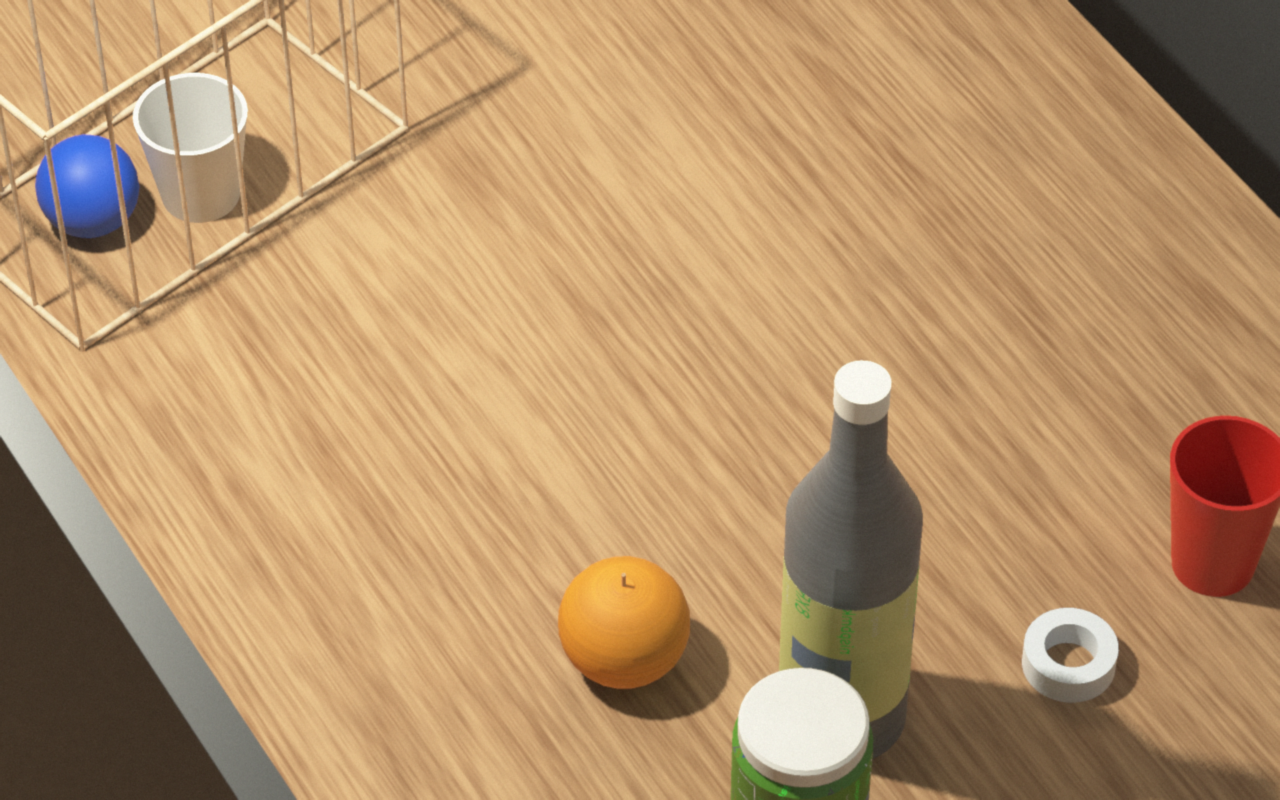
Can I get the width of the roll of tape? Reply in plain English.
Something like 0.2ft.
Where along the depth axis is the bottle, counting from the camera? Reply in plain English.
That's 6.9ft.
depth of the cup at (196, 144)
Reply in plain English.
Around 8.4ft.
